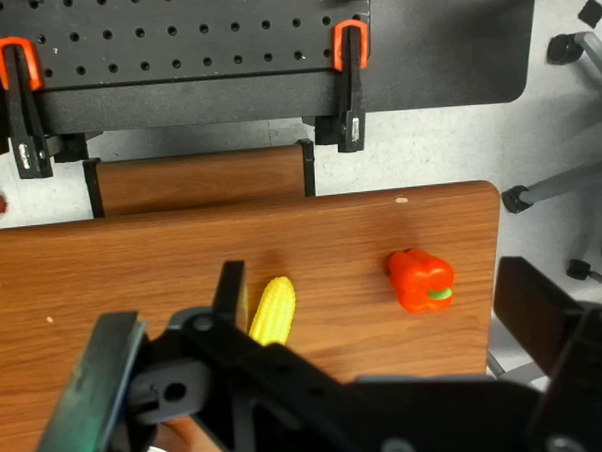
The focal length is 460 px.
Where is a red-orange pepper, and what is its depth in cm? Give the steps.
Location: (422, 275)
Edge pixels: (391, 283), (453, 277)
Size in pixels = √((453 - 391)² + (283 - 277)²) = 62 px
Physical size ≈ 5.2 cm
Depth = focal length × physical size / size in pixels = 460 × 5.2 / 62 = 38.6 cm
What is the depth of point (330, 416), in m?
0.078
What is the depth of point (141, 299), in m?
0.394
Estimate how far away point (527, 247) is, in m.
1.367
